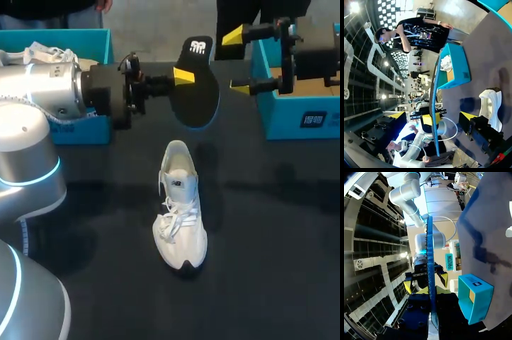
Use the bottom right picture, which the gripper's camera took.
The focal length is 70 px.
Check which of the point at column 386, row 208 and the thin blue strip seen at column 430, row 270 is farther from the camera. point at column 386, row 208
What's the length of the vector from the point at column 410, row 241 to the thin blue strip seen at column 430, row 270 in metres? Leave out the unit. 2.29
Can you tell how far the point at column 483, row 221 is from the camera in metres? Leave out the unit. 0.33
Is the point at column 391, row 231 more remote from the camera than the point at column 402, row 248? nope
Which is closer to where the photo was taken from, the point at column 475, row 246 or the point at column 410, row 241? point at column 475, row 246
Any idea how far the point at column 402, row 305 is from the point at column 483, row 221 in metres? Leave out the unit. 7.62
Does the point at column 402, row 305 fall at a range of less than 11 metres from the camera? yep
